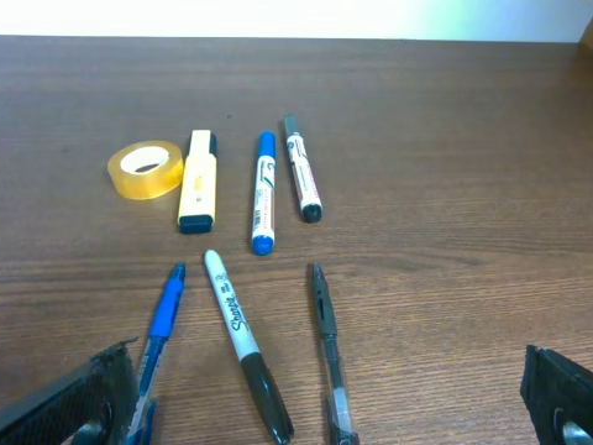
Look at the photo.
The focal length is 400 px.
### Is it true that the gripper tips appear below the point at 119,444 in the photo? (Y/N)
N

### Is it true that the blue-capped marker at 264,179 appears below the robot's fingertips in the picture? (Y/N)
N

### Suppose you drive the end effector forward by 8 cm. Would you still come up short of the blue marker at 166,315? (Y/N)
Y

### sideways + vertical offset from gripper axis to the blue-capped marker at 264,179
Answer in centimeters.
left: 5.7 cm and down: 3.3 cm

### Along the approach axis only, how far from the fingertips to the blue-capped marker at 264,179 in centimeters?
23.7 cm

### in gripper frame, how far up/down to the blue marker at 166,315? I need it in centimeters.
down: 8.0 cm

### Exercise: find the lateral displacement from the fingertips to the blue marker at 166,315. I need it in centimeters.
left: 10.1 cm

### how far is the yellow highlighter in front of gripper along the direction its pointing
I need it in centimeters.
22.0 cm

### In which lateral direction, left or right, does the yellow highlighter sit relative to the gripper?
left

